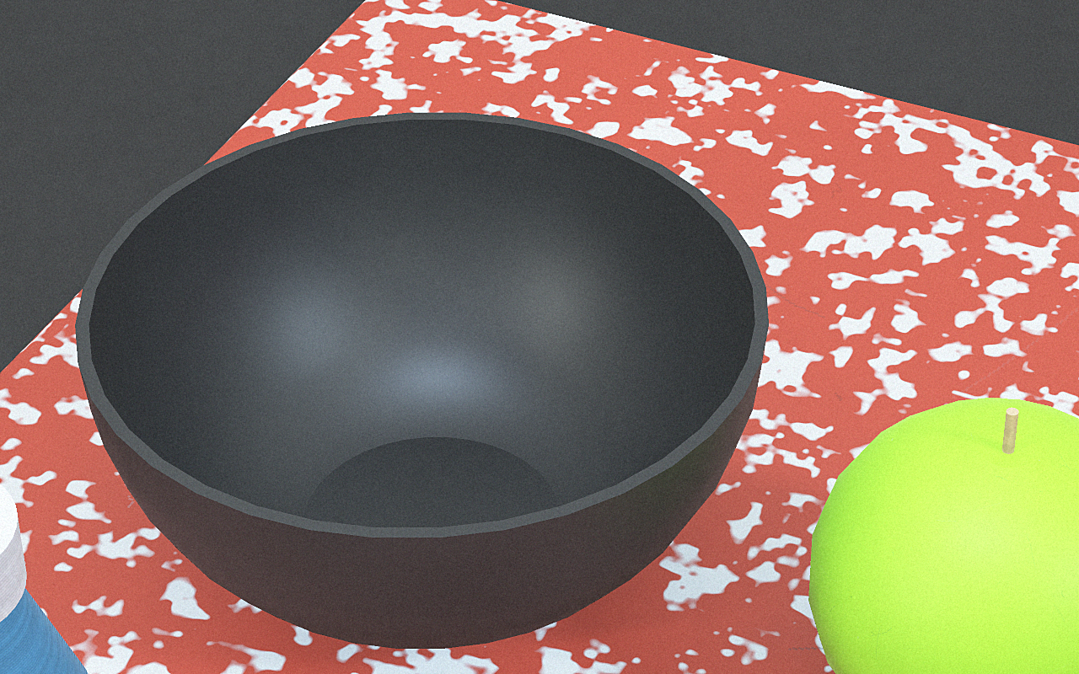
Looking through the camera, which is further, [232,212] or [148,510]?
[232,212]

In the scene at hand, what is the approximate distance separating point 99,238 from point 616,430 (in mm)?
1707

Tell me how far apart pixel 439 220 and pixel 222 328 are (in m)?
0.059

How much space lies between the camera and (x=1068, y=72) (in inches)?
100.31

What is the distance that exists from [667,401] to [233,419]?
0.102 metres

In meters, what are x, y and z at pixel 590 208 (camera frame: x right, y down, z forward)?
(0.012, -0.030, 0.720)

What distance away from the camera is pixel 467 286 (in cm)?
73.5

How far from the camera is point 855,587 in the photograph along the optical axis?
24.24 inches

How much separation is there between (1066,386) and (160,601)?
0.228 meters

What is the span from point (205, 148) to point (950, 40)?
64.0cm

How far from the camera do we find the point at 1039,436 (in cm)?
62.0

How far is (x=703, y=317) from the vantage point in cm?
69.8

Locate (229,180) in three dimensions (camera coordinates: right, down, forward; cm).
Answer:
(-7.2, -3.7, 70.9)

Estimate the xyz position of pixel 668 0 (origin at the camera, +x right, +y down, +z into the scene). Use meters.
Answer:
(0.113, -0.293, 2.644)

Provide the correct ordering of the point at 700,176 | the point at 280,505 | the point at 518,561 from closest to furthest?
the point at 518,561 → the point at 280,505 → the point at 700,176

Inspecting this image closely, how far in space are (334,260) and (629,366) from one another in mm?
76

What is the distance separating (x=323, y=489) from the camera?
28.00 inches

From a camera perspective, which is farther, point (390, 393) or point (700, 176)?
point (700, 176)

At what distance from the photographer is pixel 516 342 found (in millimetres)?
732

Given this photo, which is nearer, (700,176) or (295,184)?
(295,184)

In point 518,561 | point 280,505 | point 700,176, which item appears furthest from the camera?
point 700,176

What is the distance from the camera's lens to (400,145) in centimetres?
72.4

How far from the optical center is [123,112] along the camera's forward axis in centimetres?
251.6
